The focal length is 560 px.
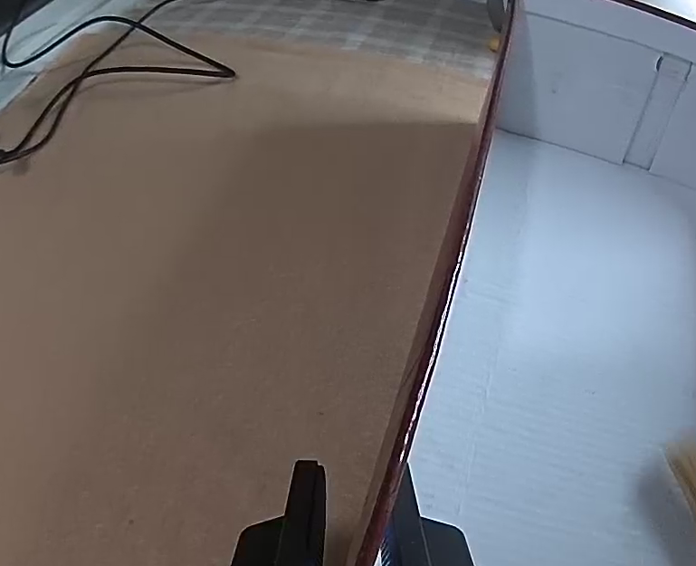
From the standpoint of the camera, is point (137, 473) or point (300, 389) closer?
point (137, 473)

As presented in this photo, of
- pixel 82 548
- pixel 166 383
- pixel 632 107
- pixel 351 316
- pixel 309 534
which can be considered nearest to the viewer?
pixel 309 534

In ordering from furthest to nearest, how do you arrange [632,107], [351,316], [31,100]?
[31,100]
[632,107]
[351,316]

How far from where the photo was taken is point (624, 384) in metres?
0.211

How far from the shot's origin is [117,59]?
1.272 feet

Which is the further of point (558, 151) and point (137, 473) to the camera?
point (558, 151)

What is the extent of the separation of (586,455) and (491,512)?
1.81 inches

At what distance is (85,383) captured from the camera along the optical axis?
0.214 metres

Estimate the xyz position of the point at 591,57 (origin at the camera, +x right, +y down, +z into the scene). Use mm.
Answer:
(129, -124, 262)

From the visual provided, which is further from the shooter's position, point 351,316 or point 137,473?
point 351,316

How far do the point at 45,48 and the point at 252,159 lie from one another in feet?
0.879

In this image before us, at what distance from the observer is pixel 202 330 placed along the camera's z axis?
0.755 ft

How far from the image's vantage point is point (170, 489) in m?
0.186

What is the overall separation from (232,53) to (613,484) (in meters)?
0.368

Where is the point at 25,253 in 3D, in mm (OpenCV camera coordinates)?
(-171, -19, 261)

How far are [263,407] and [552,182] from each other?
0.641 ft

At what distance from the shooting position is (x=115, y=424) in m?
0.202

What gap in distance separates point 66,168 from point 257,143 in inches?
4.69

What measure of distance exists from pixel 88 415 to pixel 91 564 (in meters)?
0.062

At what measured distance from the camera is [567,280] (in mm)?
245

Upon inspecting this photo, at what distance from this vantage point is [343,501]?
0.185 metres

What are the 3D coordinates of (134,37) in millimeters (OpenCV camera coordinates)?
(-178, -210, 413)

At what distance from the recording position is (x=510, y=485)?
186 millimetres
